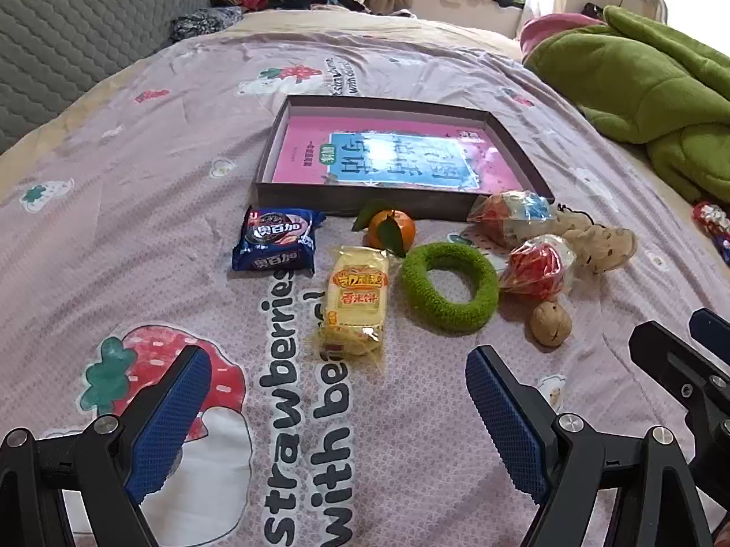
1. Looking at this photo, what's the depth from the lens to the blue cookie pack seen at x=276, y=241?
0.268 m
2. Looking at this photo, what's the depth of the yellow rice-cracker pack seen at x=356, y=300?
0.222 m
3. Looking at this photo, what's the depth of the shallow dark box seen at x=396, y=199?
0.316 m
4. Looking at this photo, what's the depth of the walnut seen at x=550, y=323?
0.211 m
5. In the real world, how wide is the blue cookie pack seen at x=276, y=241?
0.059 m
